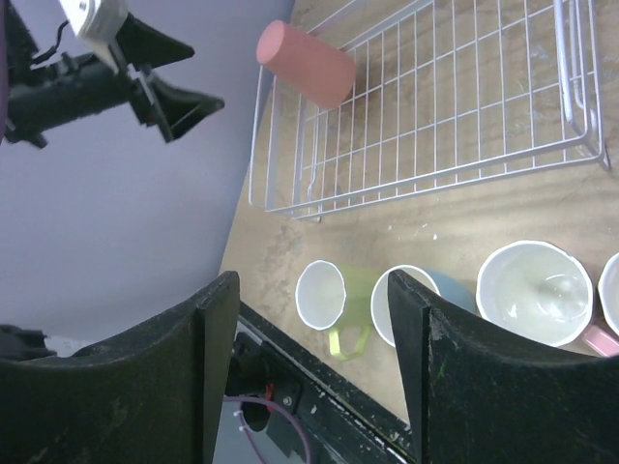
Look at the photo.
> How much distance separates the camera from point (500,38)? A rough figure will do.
0.45 meters
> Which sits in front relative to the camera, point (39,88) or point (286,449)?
Point (39,88)
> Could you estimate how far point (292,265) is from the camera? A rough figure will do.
0.67 meters
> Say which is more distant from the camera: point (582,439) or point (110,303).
Point (110,303)
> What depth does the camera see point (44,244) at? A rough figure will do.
0.65 meters
